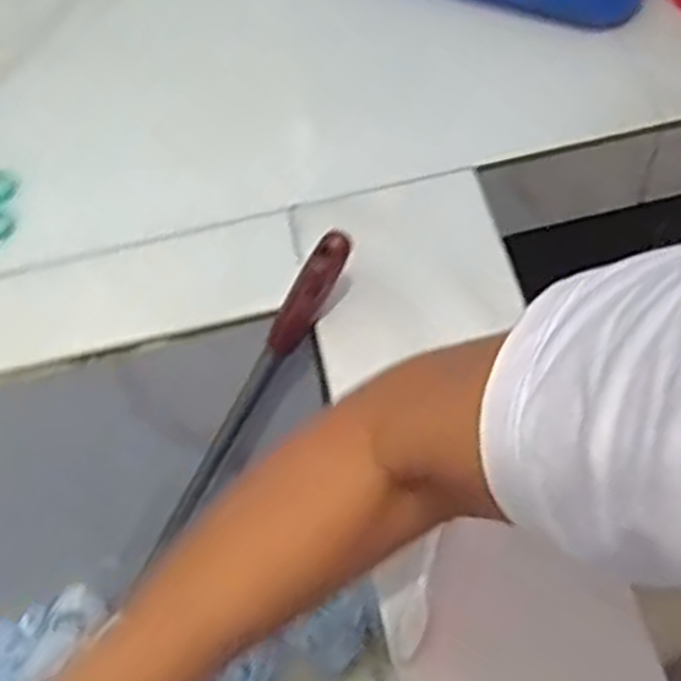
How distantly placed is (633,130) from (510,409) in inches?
16.57

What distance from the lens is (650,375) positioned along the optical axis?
226mm

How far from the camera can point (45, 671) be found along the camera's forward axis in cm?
83.3

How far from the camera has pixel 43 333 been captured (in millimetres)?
644

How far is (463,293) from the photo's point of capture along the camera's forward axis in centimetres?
57.0

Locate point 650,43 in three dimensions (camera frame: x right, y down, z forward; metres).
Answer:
(0.236, -0.225, 0.656)

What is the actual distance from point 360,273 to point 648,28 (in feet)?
0.99

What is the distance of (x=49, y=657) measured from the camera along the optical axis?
0.84 meters

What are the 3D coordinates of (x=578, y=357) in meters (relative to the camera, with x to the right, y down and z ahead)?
(0.069, 0.004, 0.260)

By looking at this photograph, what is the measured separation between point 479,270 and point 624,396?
0.34m

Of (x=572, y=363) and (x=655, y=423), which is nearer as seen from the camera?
(x=655, y=423)

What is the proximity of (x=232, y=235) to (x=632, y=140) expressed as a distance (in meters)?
0.29

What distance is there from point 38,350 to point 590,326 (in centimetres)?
47.0

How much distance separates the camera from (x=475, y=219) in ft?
1.92

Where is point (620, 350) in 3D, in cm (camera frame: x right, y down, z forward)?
(7.6, 0.2, 24.1)

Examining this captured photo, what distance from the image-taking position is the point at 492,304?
566 millimetres

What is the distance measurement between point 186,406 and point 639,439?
0.48m

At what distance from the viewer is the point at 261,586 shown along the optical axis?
14.52 inches

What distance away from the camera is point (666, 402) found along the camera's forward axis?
21.4cm
